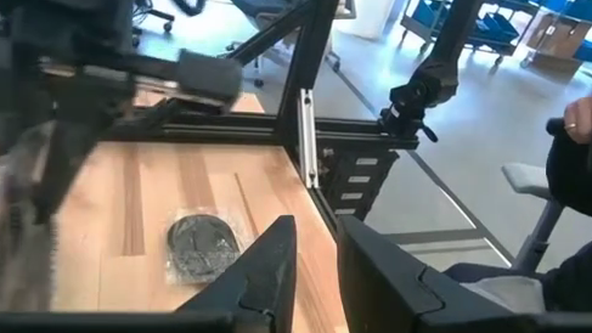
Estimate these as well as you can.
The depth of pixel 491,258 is 6.3 feet.
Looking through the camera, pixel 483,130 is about 10.7 feet away.
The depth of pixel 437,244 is 6.2 feet.
